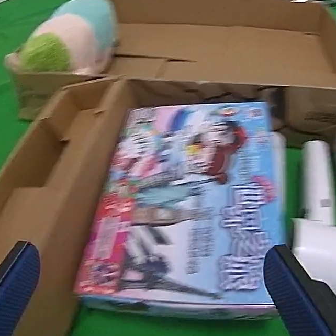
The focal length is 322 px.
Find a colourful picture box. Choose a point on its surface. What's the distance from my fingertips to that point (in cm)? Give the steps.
Where the fingertips would meet: at (153, 244), depth: about 12.9 cm
Colourful picture box: at (190, 202), depth: about 21.1 cm
Ahead = object depth - fingertip depth = 21.1 - 12.9 = 8.2 cm
Right of the fingertips: about 2.5 cm
Down from the fingertips: about -0.6 cm
Straight-line distance = sqrt(ahead^2 + right^2 + down^2) = sqrt(8.2^2 + 2.5^2 + (-0.6)^2) = 8.6 cm
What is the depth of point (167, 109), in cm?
28.8
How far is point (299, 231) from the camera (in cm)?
18.2
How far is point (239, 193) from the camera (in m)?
0.209
